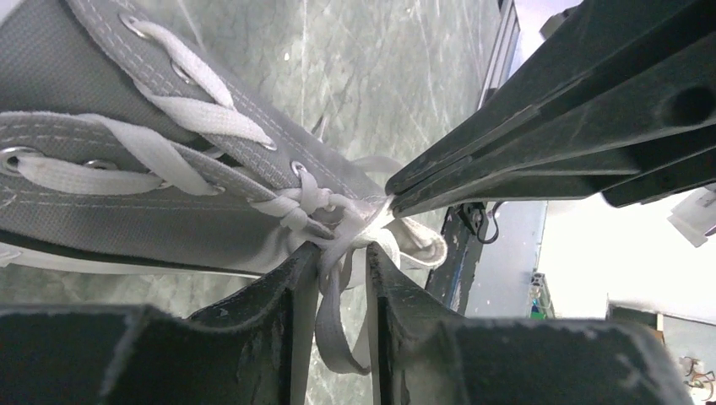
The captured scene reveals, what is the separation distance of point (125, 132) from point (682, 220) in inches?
38.22

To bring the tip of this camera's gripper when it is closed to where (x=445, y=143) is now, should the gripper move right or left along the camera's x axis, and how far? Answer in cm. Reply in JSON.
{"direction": "right", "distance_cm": 3.3}

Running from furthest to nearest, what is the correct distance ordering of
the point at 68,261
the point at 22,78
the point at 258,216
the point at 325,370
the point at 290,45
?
the point at 325,370 > the point at 290,45 > the point at 258,216 > the point at 68,261 > the point at 22,78

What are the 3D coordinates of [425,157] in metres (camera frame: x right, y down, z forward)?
(0.022, -0.015, 0.116)

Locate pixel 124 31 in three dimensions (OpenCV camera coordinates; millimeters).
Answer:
(-62, -46, 96)

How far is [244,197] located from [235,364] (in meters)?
0.081

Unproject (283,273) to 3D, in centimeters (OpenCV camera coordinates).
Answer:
(-2.1, 1.9, 10.3)

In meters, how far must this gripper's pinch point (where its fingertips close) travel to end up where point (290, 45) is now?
0.127

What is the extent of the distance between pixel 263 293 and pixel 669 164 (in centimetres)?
12.3

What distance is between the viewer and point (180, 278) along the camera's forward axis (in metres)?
0.161

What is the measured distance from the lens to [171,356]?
0.036 m

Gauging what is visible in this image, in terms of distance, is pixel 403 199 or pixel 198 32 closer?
pixel 403 199

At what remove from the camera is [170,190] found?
11.8cm

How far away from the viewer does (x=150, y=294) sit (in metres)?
0.151

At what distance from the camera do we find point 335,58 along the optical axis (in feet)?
0.784

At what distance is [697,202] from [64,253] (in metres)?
1.038

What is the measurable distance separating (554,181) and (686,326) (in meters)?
2.886

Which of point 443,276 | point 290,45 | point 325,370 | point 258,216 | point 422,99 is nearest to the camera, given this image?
point 258,216

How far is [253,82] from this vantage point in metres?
0.188

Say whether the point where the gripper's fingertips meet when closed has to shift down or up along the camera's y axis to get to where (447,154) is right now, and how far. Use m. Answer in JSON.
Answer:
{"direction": "up", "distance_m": 0.033}

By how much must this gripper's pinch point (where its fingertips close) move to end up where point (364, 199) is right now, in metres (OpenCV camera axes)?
(0.009, -0.020, 0.013)

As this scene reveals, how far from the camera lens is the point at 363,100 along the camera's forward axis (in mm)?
265

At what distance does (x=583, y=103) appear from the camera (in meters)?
0.095

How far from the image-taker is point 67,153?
0.091m

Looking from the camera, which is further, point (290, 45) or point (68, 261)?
point (290, 45)

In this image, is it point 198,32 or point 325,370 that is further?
point 325,370
